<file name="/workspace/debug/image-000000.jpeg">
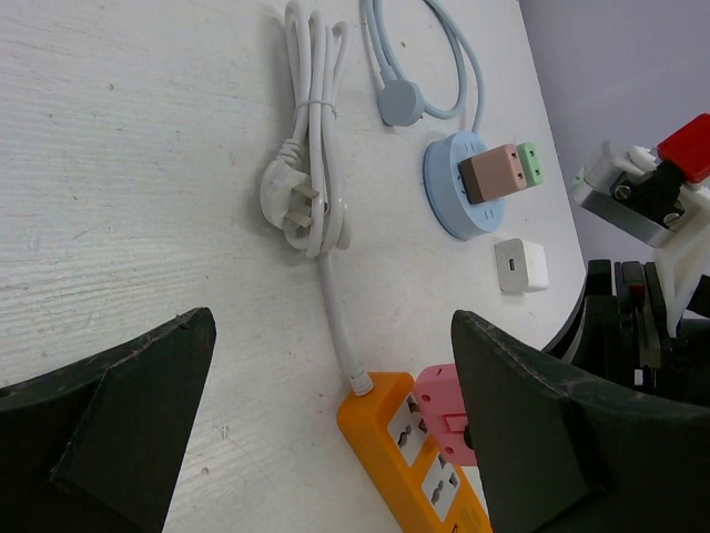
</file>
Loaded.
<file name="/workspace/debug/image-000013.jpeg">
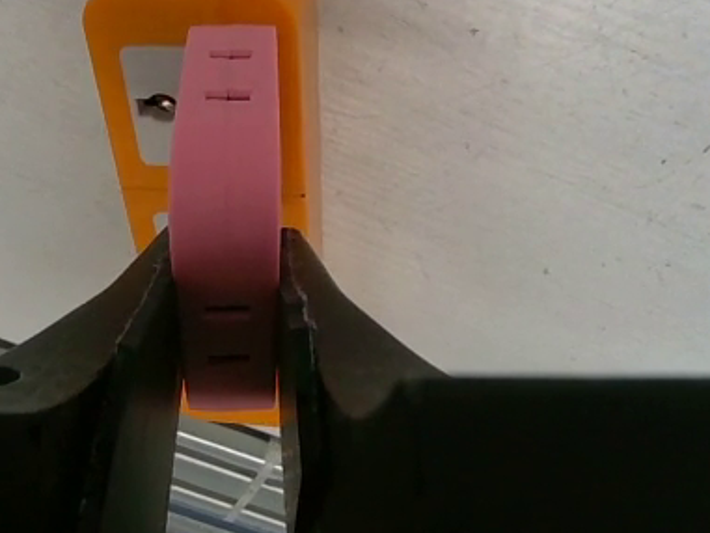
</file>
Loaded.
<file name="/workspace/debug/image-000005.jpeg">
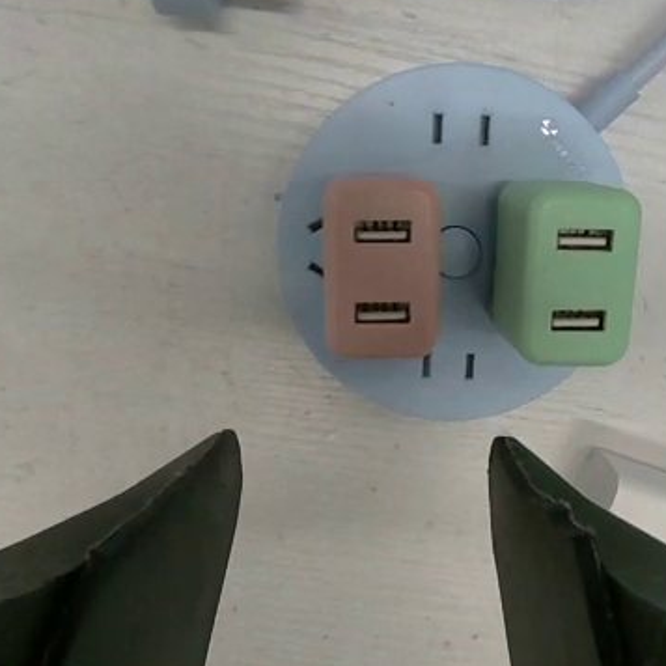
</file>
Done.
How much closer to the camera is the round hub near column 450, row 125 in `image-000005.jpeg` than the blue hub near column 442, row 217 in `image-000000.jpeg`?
202 mm.
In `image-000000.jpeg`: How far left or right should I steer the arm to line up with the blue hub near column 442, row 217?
91 mm right.
